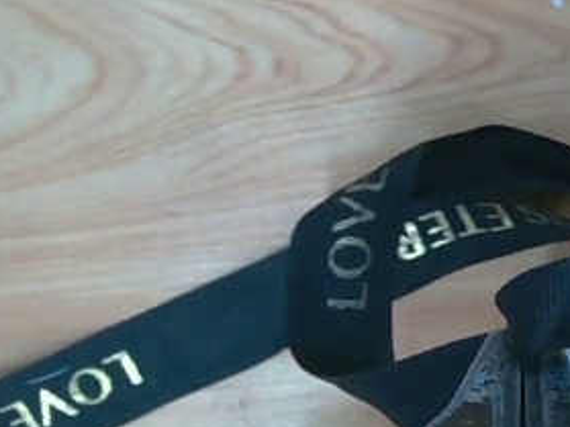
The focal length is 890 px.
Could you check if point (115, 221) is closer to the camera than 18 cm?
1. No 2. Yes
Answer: 1. No
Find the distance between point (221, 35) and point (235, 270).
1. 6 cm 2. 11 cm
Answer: 1. 6 cm
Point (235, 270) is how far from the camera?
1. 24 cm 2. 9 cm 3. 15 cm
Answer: 1. 24 cm
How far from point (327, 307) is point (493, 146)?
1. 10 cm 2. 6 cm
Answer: 2. 6 cm
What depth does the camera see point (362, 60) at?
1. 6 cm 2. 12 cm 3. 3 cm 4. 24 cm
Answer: 4. 24 cm
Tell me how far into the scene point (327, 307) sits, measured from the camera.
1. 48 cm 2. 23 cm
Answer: 2. 23 cm
